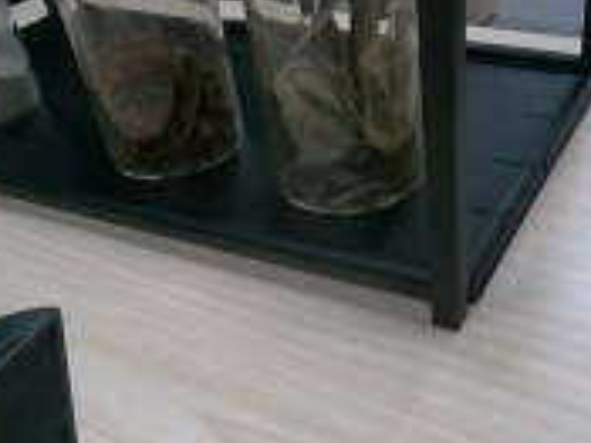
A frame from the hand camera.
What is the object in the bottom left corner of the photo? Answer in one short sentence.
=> It is a dark object with a pointed top corner, only partly in view.
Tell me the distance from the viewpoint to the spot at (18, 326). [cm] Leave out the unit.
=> 8.6
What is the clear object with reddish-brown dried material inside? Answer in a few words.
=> A glass jar
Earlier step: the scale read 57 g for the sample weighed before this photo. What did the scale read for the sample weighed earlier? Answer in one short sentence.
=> The scale read 57 g.
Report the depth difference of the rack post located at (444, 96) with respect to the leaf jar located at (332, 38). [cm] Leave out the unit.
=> -6.0
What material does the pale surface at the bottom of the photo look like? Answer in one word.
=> Wood
